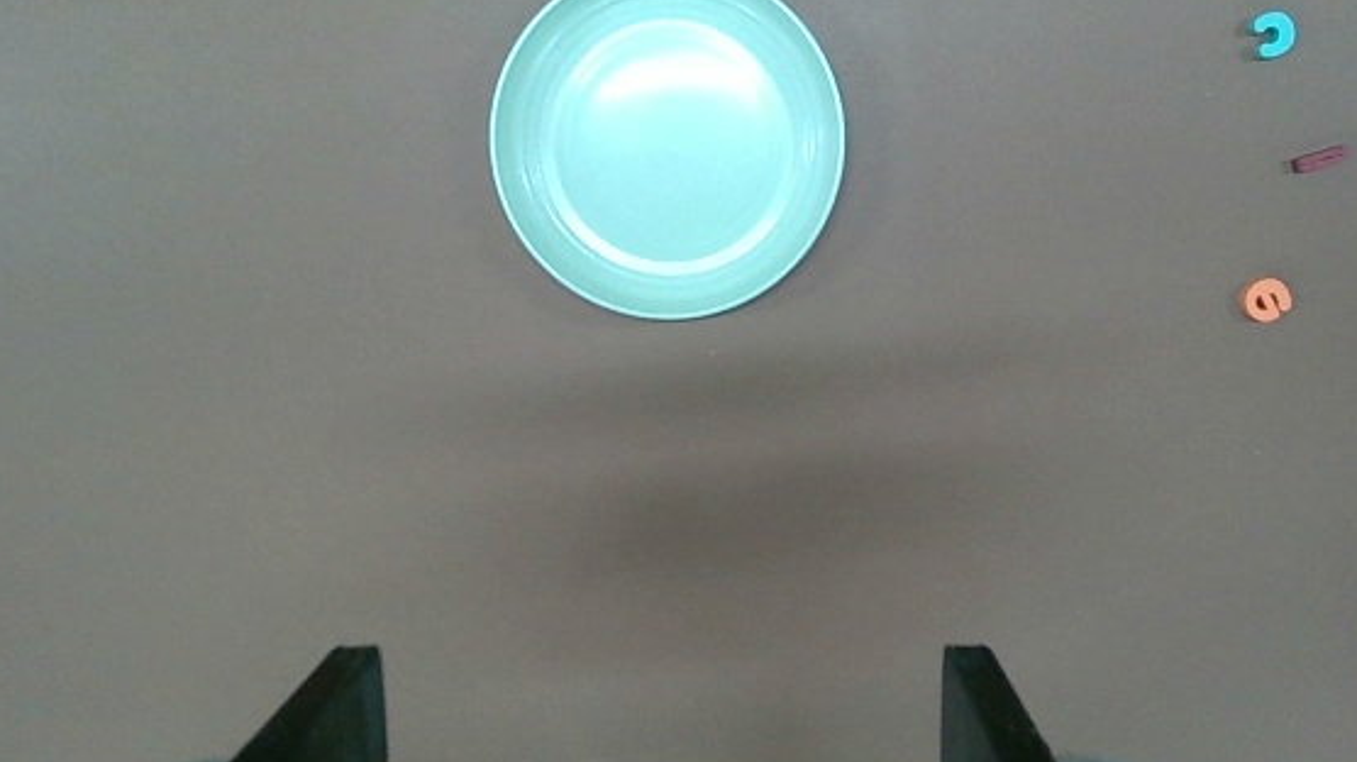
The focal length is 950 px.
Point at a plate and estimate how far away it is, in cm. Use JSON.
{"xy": [665, 120], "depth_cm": 53.9}
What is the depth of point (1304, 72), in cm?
53.3
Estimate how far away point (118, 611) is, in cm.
59.7
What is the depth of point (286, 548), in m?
0.588
